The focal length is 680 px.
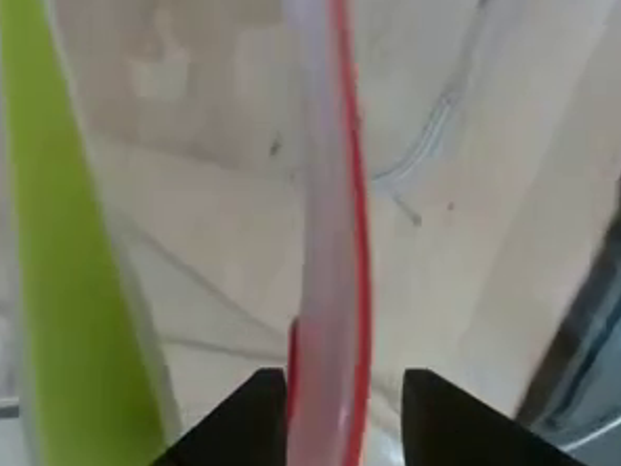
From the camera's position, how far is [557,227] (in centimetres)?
25.6

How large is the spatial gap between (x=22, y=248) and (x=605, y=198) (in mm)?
218

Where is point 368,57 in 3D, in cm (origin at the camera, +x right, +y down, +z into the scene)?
(1.6, -5.1, 20.4)

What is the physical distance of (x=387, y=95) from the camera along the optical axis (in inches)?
8.30

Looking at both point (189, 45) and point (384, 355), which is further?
point (384, 355)

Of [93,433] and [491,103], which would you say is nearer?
[93,433]

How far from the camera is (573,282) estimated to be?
10.72 inches

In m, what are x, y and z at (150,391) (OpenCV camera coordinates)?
(-0.025, 0.024, 0.101)

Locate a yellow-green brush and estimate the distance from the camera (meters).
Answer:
(61, 252), 0.097 meters

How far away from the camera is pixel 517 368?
28.7cm

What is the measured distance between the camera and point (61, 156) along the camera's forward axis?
0.317 ft

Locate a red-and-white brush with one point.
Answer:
(322, 294)

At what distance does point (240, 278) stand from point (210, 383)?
0.044 m

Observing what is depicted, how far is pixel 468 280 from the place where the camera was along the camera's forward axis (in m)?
0.256

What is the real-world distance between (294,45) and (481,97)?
6.4cm

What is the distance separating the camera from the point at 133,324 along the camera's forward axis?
100mm

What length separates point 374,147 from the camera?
0.716 feet

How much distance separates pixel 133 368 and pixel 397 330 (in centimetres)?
17.0

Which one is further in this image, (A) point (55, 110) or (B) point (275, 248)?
(B) point (275, 248)
